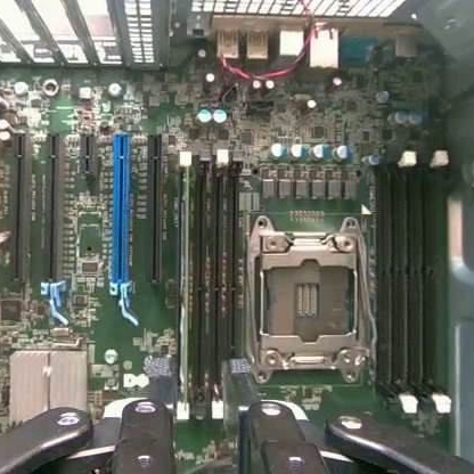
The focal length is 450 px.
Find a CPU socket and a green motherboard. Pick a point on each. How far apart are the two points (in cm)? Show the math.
CPU socket: pixel (308, 313), depth ~ 27.9 cm
Green motherboard: pixel (225, 155), depth ~ 26.4 cm
Gap across the image ~ 11.1 cm
Depth gap = 27.9 - 26.4 = 1.5 cm
Distance = sqrt(gap across the image**2 + depth gap**2) = sqrt(11.1**2 + 1.5**2) = 11.2 cm
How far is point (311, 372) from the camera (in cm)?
28.0
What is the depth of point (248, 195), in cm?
28.3
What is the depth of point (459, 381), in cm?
27.4
